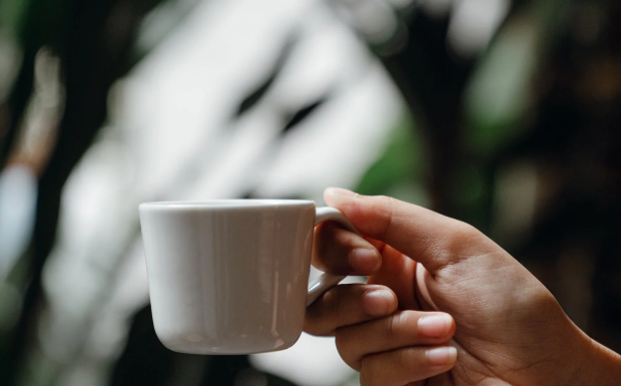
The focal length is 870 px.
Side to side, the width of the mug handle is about 2 centimetres.
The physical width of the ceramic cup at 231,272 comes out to 9 centimetres.
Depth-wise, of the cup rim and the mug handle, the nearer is the cup rim.
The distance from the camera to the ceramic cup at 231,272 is 34 centimetres.
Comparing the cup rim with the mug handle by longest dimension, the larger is the cup rim.
